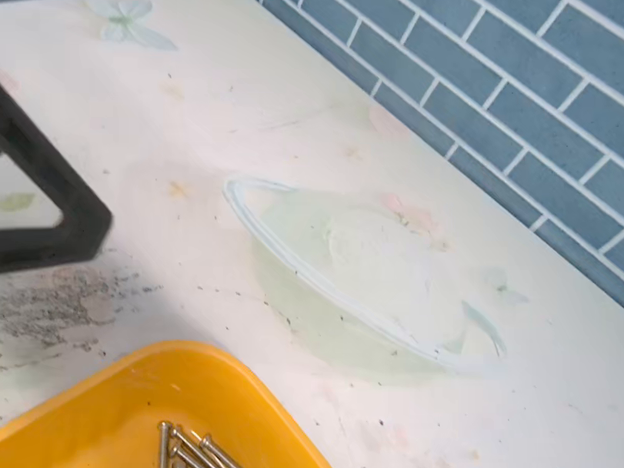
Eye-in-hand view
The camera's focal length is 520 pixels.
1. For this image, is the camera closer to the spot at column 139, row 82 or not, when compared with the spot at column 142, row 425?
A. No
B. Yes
A
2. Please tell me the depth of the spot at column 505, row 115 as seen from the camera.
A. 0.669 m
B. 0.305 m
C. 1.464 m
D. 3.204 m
A
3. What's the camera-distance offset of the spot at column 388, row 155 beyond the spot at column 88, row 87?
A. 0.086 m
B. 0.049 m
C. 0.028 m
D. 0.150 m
D
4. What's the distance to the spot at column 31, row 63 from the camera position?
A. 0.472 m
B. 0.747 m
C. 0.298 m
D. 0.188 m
A
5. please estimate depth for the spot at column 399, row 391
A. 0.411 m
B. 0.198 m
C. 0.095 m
A
